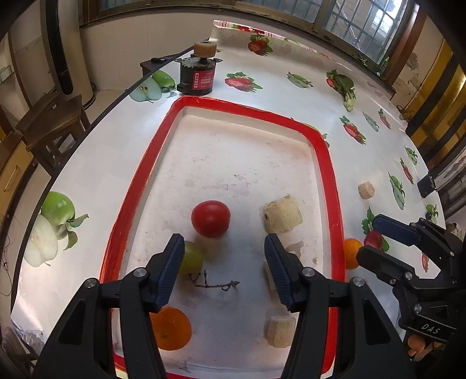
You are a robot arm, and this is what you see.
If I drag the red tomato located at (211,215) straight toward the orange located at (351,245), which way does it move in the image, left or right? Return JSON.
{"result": "right"}
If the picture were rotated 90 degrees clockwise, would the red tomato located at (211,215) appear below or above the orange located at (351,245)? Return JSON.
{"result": "above"}
